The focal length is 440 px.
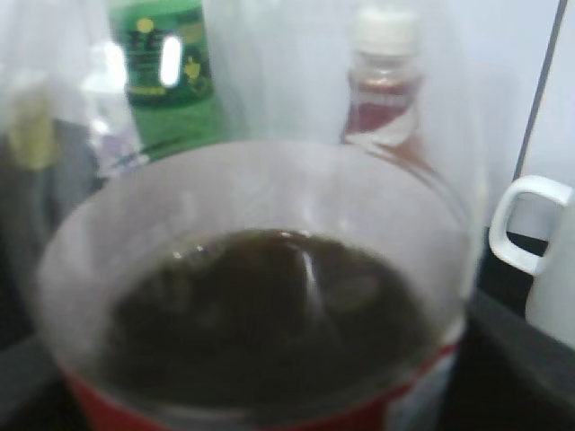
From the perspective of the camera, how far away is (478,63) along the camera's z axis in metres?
0.287

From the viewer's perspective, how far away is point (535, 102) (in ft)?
0.909

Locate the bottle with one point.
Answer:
[269, 304]

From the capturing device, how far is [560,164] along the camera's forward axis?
11.05 inches
